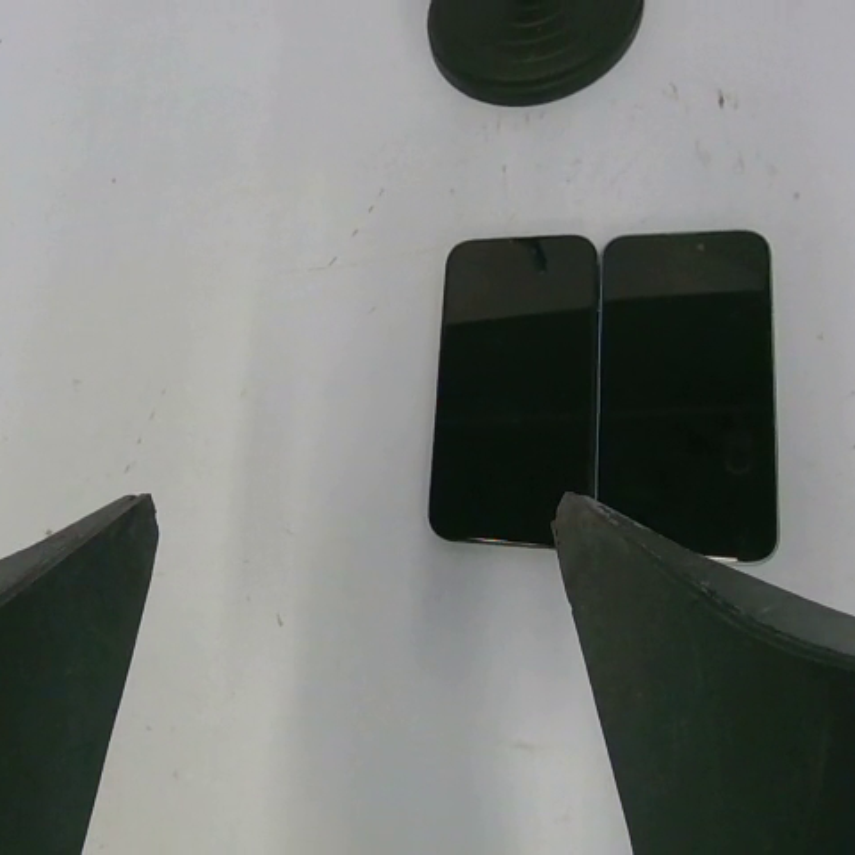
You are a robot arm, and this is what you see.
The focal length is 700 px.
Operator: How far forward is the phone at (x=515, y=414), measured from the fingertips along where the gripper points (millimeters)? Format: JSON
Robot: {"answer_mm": 124}
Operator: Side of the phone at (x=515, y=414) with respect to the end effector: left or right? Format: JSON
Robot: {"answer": "right"}
